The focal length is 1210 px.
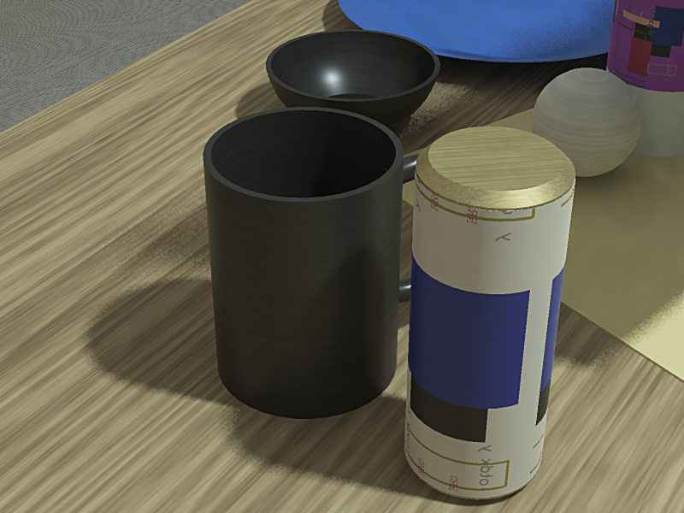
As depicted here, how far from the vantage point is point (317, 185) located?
0.52 m

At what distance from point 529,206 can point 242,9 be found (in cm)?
52.7

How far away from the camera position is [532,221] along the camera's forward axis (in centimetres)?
38.6

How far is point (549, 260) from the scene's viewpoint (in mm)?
400

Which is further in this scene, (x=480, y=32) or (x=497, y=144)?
(x=480, y=32)

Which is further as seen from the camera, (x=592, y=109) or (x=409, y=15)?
(x=409, y=15)

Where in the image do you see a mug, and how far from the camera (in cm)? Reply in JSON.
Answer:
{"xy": [306, 258], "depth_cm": 45.1}

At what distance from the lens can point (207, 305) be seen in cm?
56.1

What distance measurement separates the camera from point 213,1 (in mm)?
3237

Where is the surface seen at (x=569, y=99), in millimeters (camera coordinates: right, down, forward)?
(118, -81, 627)

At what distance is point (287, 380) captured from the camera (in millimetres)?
484

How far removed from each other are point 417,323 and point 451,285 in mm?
29

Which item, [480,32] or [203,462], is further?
[480,32]

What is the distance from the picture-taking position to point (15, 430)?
48.8 cm

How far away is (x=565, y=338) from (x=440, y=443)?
0.401ft

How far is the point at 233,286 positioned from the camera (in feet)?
1.55

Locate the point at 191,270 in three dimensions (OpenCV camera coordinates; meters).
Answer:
(-0.073, 0.007, 0.585)

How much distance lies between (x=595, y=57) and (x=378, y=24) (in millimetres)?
145

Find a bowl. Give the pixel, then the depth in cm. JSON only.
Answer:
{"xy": [355, 73], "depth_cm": 74.6}
